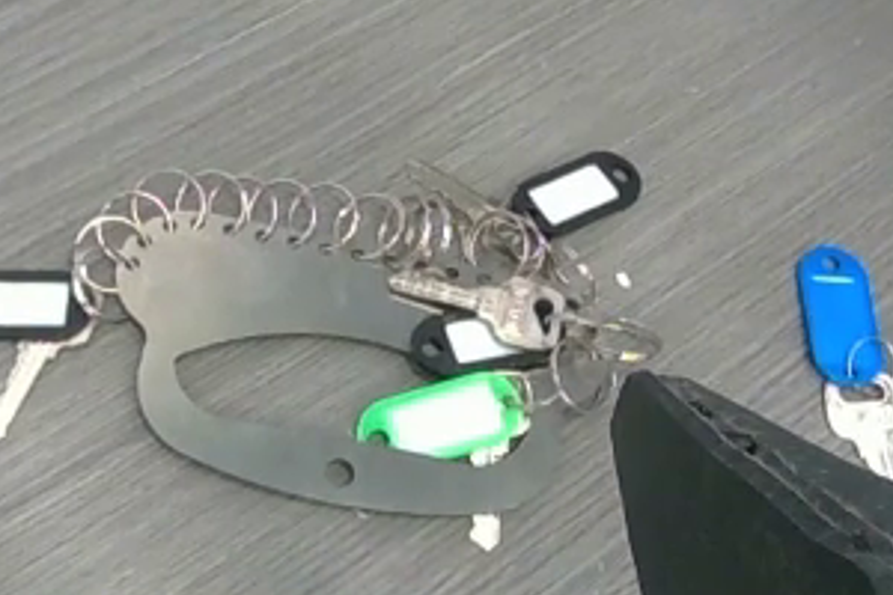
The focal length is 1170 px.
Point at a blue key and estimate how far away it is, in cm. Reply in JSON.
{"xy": [846, 346], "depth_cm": 36.0}
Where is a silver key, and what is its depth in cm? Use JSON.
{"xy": [867, 420], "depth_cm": 35.3}
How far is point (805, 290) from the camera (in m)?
0.369
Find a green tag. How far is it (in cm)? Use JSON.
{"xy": [465, 417], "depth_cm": 33.6}
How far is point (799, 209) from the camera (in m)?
0.386
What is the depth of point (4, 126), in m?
0.373
